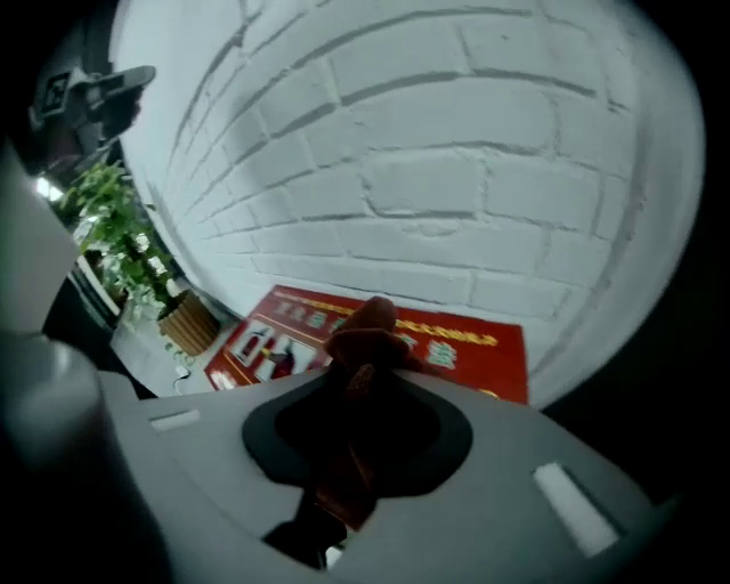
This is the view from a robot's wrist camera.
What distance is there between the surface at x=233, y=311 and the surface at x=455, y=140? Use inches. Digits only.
55.2
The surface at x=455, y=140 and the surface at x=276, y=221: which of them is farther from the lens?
surface at x=276, y=221
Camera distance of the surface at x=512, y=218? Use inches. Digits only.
4.8
